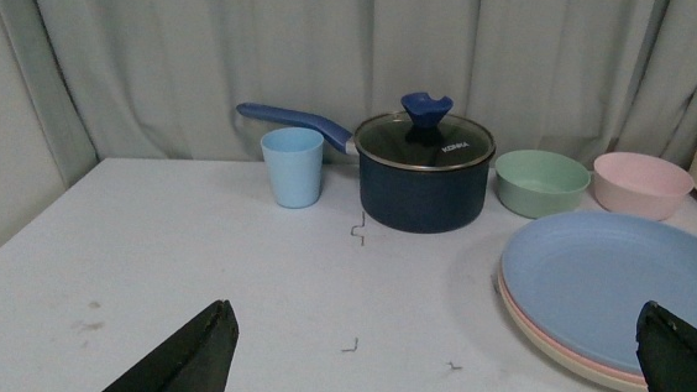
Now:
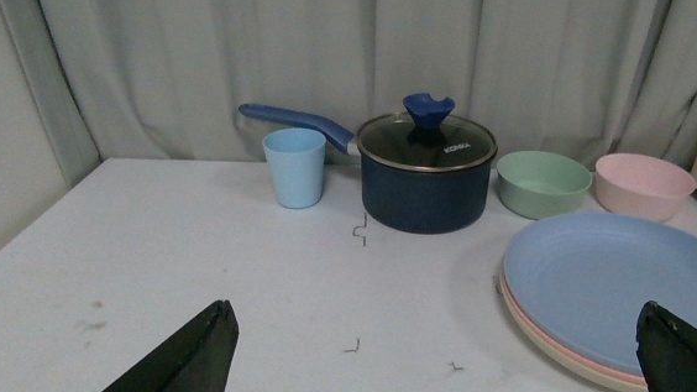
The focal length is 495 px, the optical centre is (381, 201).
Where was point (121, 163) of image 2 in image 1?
[119, 163]
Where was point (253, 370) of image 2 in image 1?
[251, 370]
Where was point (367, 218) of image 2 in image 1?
[365, 217]
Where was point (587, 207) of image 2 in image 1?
[586, 206]
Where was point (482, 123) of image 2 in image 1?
[480, 122]
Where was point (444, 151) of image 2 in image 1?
[442, 150]
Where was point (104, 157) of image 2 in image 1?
[102, 157]
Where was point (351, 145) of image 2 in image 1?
[349, 144]
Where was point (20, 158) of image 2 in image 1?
[17, 158]
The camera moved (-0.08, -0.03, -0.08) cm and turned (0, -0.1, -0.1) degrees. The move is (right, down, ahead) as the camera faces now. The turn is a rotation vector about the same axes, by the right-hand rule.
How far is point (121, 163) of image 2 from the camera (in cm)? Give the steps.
Match in image 1: (119, 163)
Lens distortion: small
Without the rotation = (119, 163) rotated by (0, 0.1, 0.1) degrees = (120, 163)
Shift in x = 120 - 121 = -1 px, too small to triangulate
Depth by eye ≈ 74.6 cm
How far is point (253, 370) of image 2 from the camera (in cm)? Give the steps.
Match in image 1: (251, 370)
Lens distortion: small
Without the rotation = (251, 370) rotated by (0, 0.1, 0.1) degrees = (252, 370)
Shift in x = 252 - 253 = -1 px, too small to triangulate
Depth by eye ≈ 41.0 cm
